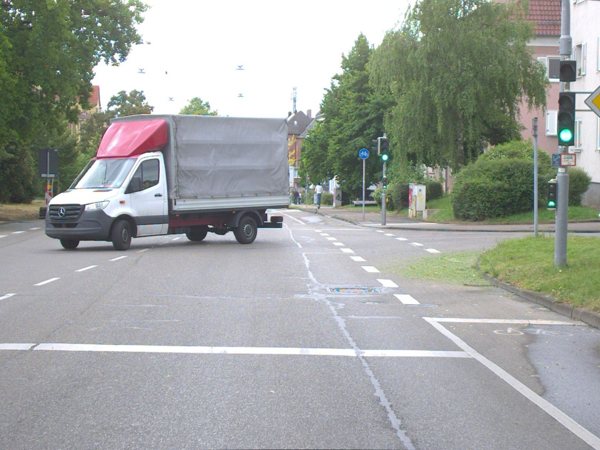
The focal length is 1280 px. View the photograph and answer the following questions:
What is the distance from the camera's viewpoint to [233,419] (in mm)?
8774

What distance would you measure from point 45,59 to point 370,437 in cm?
4241

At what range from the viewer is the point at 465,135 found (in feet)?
181

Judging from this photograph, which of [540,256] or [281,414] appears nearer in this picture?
[281,414]

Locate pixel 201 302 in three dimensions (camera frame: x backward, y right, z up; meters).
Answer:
(-17.42, -1.33, -1.04)

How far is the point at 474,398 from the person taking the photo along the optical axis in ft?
32.3

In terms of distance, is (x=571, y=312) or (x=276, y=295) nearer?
(x=571, y=312)

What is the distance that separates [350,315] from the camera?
1634cm

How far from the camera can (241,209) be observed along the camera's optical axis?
105 feet

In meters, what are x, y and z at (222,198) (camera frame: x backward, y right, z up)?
(-31.56, -1.89, 0.64)

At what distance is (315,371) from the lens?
11.1 metres

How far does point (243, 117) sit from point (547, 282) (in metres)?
13.7

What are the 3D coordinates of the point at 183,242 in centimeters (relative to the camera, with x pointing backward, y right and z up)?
(-3259, -294, -43)

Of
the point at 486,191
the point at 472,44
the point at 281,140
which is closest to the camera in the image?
the point at 281,140

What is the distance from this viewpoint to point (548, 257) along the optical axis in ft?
79.4

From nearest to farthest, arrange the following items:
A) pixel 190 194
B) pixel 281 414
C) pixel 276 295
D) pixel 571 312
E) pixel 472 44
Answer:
pixel 281 414, pixel 571 312, pixel 276 295, pixel 190 194, pixel 472 44

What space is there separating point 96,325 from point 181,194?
16.4 metres

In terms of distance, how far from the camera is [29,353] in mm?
12014

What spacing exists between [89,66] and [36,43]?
17.8ft

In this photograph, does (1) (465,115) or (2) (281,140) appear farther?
(1) (465,115)

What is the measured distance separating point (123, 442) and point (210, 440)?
0.54m

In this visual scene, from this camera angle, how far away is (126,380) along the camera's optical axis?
10.4 m

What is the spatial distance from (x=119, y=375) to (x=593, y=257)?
1408cm
